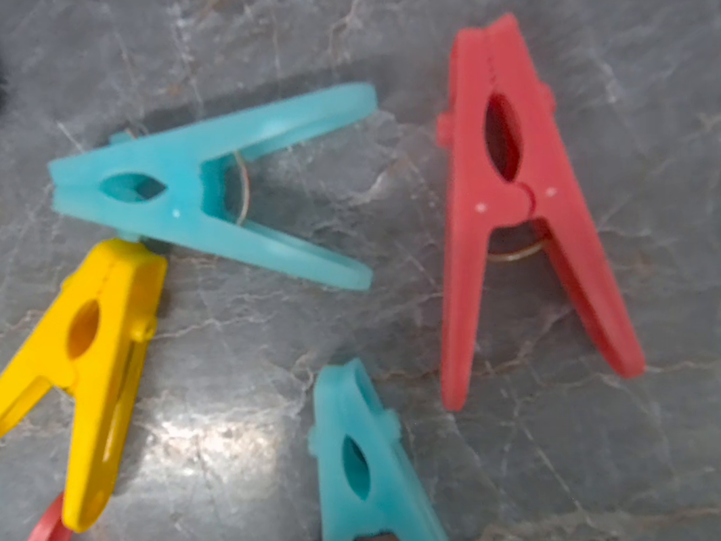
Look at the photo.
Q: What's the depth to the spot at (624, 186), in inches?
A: 3.1
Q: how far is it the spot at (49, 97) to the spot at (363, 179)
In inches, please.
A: 2.4
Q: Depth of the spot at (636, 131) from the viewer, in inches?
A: 3.1
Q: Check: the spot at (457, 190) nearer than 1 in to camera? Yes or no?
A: no
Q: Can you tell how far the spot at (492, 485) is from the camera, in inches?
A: 3.4
